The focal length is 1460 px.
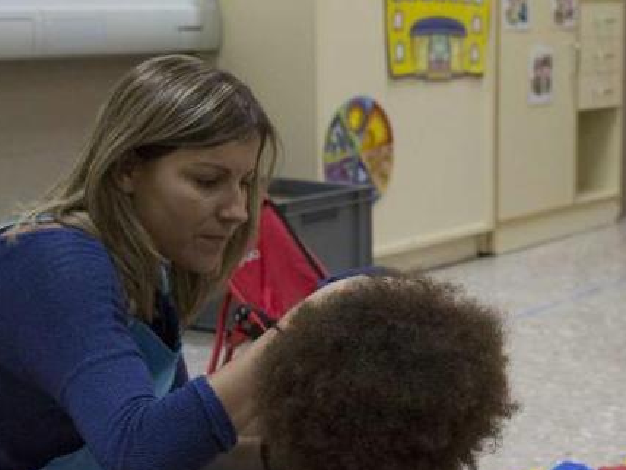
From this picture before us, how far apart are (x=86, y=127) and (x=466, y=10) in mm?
1445

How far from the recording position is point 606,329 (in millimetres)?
4379

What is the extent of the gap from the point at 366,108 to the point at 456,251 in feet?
2.83

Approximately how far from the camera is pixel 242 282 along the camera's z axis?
3.24m

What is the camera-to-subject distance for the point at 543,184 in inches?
230

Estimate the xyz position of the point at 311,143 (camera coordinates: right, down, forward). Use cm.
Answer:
(0, -29, 476)

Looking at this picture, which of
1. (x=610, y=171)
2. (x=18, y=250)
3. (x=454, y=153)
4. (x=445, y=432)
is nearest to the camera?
(x=445, y=432)

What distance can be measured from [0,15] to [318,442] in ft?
9.76

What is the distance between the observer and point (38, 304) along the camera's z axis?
69.3 inches

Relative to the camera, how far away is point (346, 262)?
4598 mm

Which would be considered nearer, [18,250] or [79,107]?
[18,250]

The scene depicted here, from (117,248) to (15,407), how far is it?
9.5 inches

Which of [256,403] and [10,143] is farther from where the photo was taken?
[10,143]

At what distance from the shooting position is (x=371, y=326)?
4.86 feet

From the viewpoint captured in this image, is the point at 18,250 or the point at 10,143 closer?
the point at 18,250

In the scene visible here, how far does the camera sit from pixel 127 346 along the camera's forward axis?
1.72 meters

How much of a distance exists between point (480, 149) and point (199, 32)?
123cm

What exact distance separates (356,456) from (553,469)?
5.11ft

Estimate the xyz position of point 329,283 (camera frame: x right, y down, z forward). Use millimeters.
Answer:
(20, 60, 1792)

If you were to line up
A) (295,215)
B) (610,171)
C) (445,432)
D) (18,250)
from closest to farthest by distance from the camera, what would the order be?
(445,432)
(18,250)
(295,215)
(610,171)

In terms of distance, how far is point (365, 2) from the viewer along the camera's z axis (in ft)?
16.0

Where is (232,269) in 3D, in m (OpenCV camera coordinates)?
(-0.11, 0.05, 2.12)

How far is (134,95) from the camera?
6.16 feet
